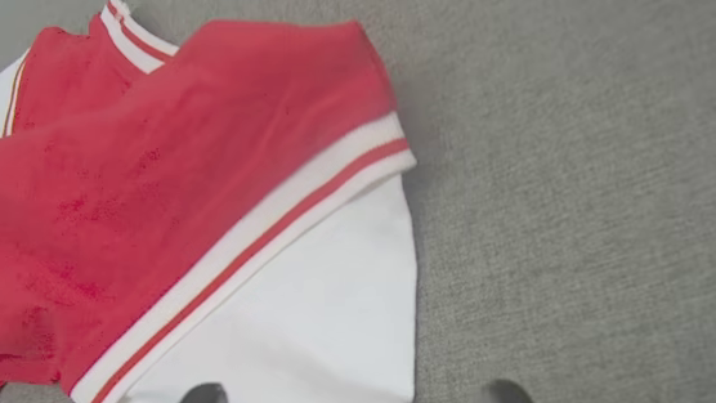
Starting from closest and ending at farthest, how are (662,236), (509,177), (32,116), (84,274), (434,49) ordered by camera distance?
(662,236), (509,177), (434,49), (84,274), (32,116)

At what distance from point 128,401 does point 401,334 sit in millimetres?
108

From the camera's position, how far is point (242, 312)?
206 millimetres

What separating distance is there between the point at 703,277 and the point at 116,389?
0.187 m

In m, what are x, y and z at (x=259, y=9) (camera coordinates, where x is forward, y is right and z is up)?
(0.267, -0.040, 0.076)

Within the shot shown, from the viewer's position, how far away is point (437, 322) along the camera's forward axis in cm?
17.2

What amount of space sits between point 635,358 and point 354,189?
9.1 centimetres

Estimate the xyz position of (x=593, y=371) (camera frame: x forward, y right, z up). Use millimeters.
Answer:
(146, 55, -40)

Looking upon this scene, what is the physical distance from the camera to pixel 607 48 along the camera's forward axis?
173 mm

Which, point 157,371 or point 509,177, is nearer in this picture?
point 509,177

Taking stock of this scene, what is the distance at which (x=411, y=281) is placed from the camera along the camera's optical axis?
0.180 m

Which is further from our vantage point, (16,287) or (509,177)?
(16,287)

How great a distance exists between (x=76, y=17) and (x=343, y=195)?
10.73 inches

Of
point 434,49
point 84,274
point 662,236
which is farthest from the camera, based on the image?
point 84,274

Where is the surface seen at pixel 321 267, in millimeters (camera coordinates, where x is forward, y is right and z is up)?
(196, -12, -21)

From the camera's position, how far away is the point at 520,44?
0.619 feet

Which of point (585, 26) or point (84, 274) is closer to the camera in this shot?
point (585, 26)

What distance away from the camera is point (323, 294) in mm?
193

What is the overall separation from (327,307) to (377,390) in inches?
1.22

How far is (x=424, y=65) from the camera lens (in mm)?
206

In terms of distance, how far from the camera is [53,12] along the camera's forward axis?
41.4cm

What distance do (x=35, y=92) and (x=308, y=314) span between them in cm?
22.9

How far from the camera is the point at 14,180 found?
251 mm
